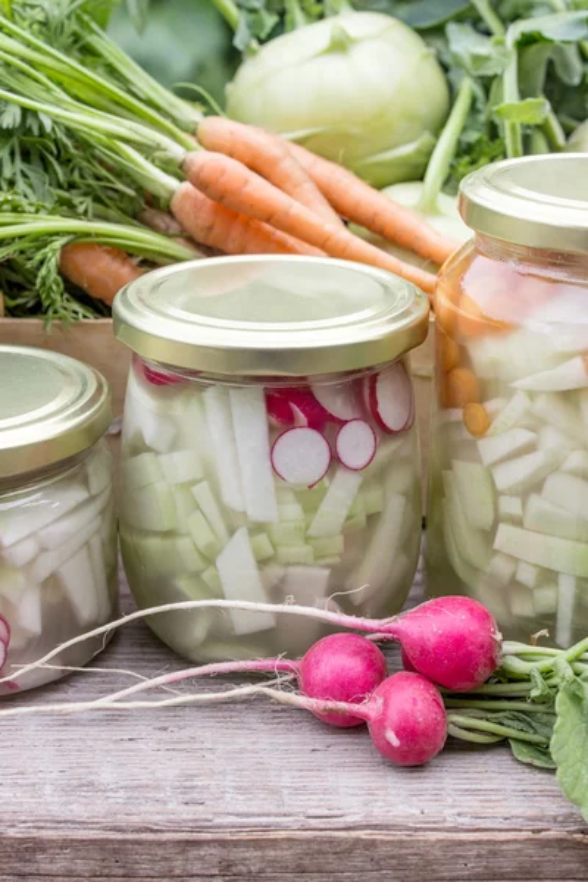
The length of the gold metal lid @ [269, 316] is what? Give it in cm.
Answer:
8.4 centimetres
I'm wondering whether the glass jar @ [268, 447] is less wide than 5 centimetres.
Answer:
no
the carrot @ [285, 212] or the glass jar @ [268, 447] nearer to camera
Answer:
the glass jar
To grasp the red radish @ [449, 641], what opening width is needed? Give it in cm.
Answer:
2.4 centimetres
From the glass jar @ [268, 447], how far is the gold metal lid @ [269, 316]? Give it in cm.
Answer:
3.6 centimetres
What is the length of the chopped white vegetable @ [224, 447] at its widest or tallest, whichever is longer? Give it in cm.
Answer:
3.4 centimetres
